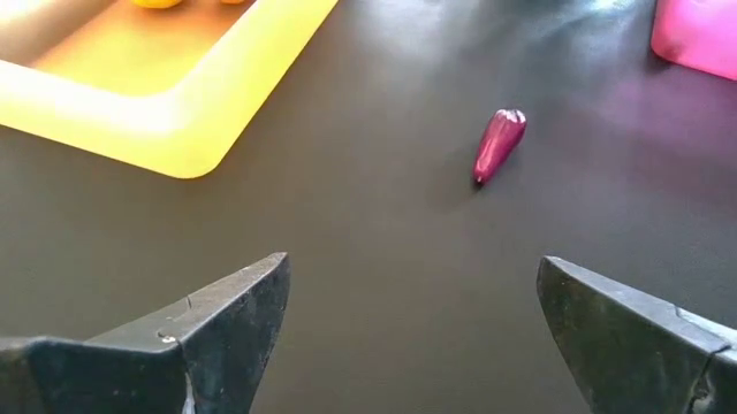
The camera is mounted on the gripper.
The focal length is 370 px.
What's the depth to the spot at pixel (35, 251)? 0.191 meters.
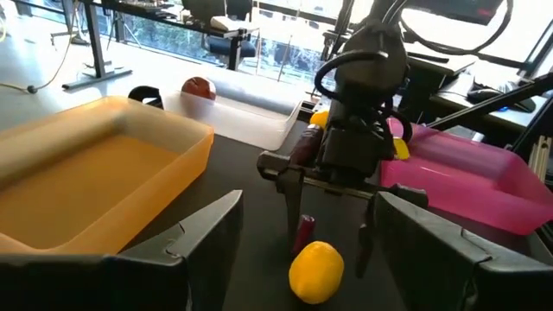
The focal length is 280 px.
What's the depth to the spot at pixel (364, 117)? 0.263 meters.
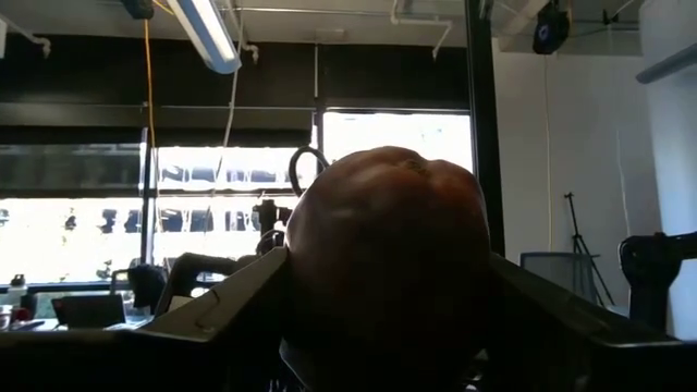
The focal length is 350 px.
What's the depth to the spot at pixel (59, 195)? 3.145 meters.
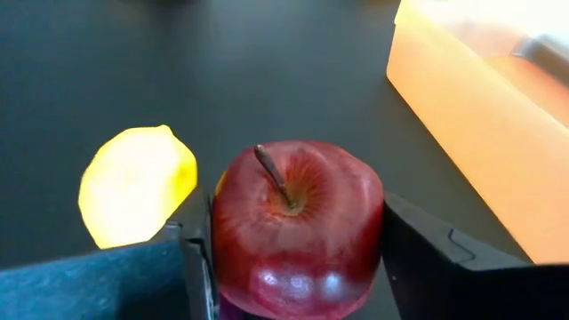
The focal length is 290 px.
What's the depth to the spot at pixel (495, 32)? 0.274 meters.
